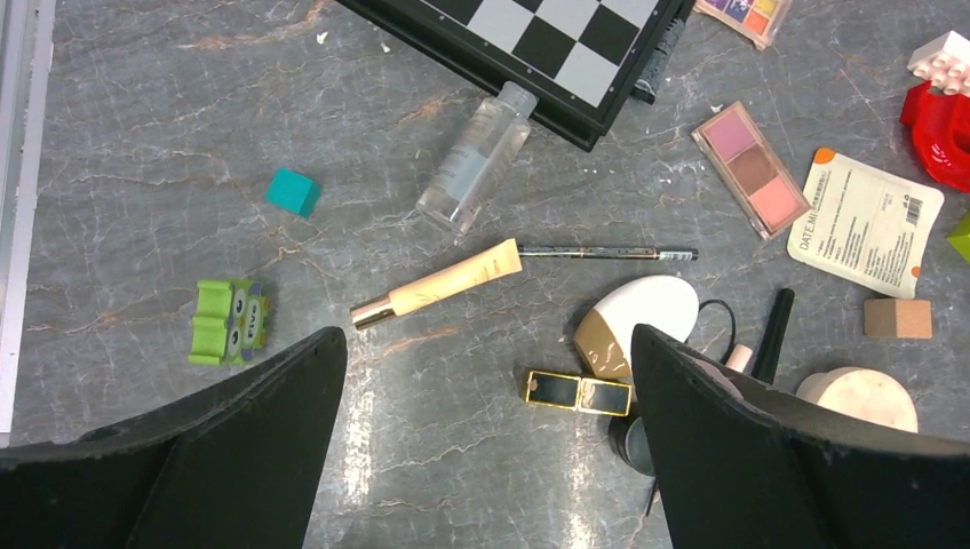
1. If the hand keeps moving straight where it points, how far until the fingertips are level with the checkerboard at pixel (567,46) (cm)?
26.7
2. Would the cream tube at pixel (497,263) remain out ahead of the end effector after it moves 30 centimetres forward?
no
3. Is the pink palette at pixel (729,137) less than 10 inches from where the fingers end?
no
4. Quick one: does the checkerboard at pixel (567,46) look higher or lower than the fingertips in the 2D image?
higher
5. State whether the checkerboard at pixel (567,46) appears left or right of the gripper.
right
